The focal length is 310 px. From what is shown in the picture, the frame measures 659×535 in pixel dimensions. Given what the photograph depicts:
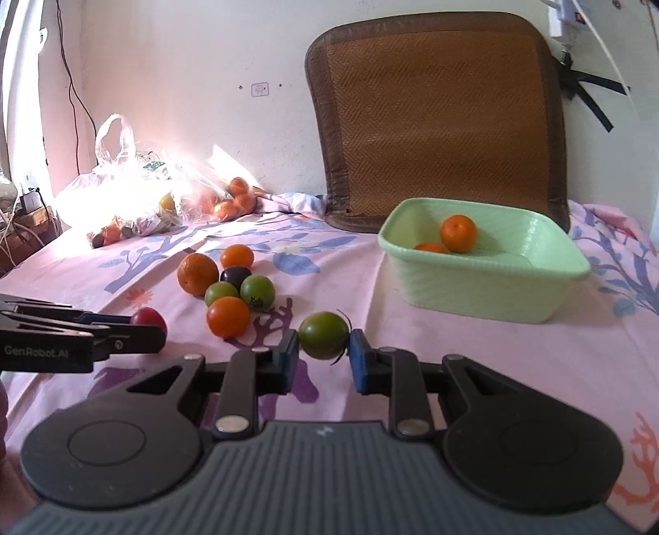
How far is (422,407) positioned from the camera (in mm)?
63

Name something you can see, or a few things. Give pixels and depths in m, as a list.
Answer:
- green basin [486, 288]: 0.193 m
- green tomato [323, 336]: 0.139 m

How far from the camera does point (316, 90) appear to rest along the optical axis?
0.42m

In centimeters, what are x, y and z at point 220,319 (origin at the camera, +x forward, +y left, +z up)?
(20.8, 7.3, -3.9)

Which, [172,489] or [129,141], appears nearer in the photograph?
[172,489]

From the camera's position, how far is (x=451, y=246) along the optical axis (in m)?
0.31

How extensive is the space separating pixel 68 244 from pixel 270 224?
0.40 metres

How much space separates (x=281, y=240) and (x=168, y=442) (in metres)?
0.34

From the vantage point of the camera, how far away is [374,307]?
0.24 meters

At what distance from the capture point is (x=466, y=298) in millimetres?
206

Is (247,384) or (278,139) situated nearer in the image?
(247,384)

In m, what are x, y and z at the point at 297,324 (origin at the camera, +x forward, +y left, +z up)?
(0.227, 0.019, -0.045)

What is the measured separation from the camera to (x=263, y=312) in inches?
9.49

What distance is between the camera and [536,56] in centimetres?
28.3

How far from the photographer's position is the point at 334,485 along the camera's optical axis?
4.0 centimetres

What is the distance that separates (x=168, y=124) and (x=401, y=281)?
57.8cm

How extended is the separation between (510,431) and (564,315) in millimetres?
222

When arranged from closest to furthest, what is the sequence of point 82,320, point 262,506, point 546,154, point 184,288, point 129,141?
point 262,506
point 82,320
point 184,288
point 546,154
point 129,141
